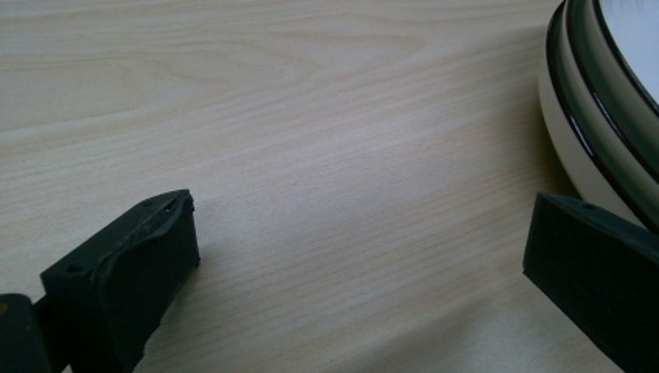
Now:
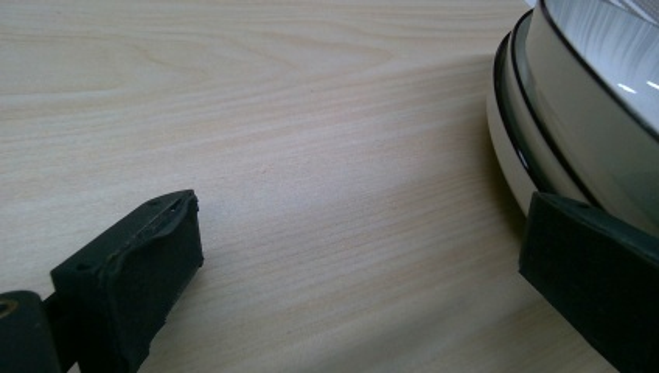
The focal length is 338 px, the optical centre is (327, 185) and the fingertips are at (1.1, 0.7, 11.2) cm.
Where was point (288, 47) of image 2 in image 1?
[312, 46]
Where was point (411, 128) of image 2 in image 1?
[451, 122]
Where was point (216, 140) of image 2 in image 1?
[242, 153]
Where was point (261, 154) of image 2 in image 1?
[290, 165]
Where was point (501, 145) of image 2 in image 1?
[558, 132]
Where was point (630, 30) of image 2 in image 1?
out of view
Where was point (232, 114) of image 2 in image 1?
[257, 124]
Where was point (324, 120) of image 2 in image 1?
[355, 122]
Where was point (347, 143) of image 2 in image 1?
[381, 145]
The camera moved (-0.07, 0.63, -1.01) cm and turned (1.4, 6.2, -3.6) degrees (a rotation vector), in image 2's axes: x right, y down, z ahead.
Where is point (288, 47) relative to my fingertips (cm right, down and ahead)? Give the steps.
Same point in image 1: (312, 46)
Lens distortion: small
Without the rotation = (312, 46) rotated by (-1.4, -6.2, 3.6) degrees = (284, 53)
Shift in y = 53 - 47 = 6 px, too small to triangulate
Depth: about 16.3 cm
Right of the camera = (x - centre x) * depth / focal length = (288 - 327) * 16.3 / 338 = -1.9 cm
Down from the camera = (y - centre y) * depth / focal length = (47 - 185) * 16.3 / 338 = -6.7 cm
Offset = (right, down, depth) - fingertips = (-1.9, -6.7, 16.3) - (1.1, 0.7, 11.2) = (-3.0, -7.4, 5.1) cm
Would closing now pinch that exact spot? no
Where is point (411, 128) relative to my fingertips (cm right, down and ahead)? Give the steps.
Same point in image 1: (451, 122)
Lens distortion: small
Without the rotation = (451, 122) rotated by (-1.4, -6.2, 3.6) degrees = (414, 139)
Shift in y = 139 - 128 = 11 px
Pixels from centre = 139 - 185 = -46 px
Depth = (focal length * move down - pixels from centre * move ahead) / shift = (338 * 0.63 - (-46) * (-1.01)) / 11 = (212.94 - 46.46) / 11 = 166.48 / 11 = 15.1 cm
Right of the camera = (x - centre x) * depth / focal length = (411 - 327) * 15.1 / 338 = 3.8 cm
Down from the camera = (y - centre y) * depth / focal length = (128 - 185) * 15.1 / 338 = -2.5 cm
Offset = (right, down, depth) - fingertips = (3.8, -2.5, 15.1) - (1.1, 0.7, 11.2) = (2.7, -3.2, 3.9) cm
Would closing now pinch that exact spot? no
